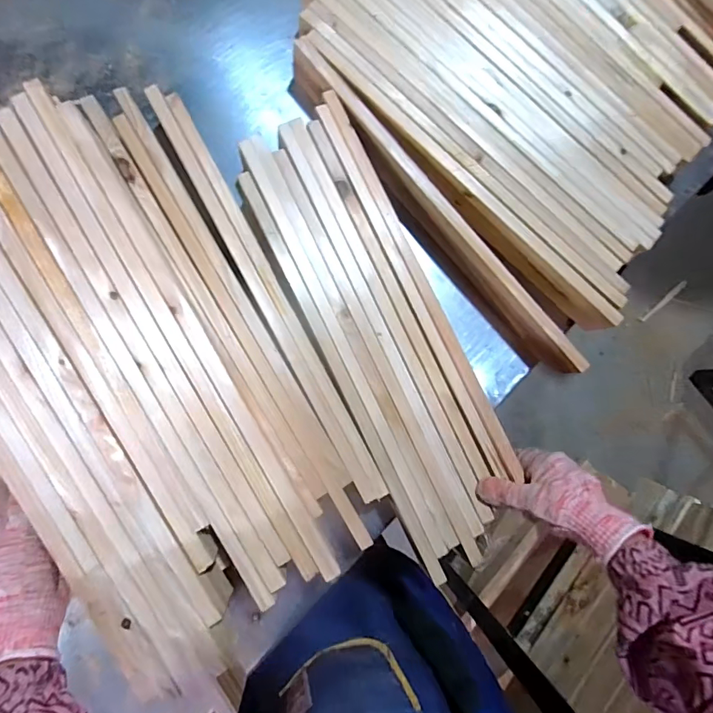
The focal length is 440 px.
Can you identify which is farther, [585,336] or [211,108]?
[585,336]

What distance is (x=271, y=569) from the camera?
393mm

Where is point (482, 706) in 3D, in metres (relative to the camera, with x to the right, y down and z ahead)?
(0.117, 0.323, 0.412)

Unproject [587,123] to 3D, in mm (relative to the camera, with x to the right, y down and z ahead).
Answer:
(279, -282, 538)

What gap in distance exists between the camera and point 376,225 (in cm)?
49.6

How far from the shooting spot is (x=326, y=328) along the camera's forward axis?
18.94 inches

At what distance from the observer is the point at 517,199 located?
525 millimetres

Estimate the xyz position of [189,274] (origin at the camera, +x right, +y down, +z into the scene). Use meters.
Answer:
(-0.175, -0.086, 0.465)

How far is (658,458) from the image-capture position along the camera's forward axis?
1.293 metres

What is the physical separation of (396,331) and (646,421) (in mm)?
1174

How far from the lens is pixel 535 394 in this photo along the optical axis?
4.546 ft

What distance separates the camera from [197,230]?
474 millimetres

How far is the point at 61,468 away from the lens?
1.255 feet

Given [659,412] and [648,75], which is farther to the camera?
[659,412]

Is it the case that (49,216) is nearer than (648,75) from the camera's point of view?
Yes

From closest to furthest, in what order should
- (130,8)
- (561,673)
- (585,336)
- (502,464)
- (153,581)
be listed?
(153,581), (502,464), (130,8), (561,673), (585,336)

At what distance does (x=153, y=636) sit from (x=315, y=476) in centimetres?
19.2

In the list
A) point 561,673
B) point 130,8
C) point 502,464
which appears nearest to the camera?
point 502,464

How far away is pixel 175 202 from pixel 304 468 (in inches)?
12.36

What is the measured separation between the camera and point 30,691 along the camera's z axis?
32.5 cm

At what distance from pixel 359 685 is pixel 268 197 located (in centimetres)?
52.3

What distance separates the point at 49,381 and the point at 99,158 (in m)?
0.208

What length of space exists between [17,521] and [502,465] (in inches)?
18.11
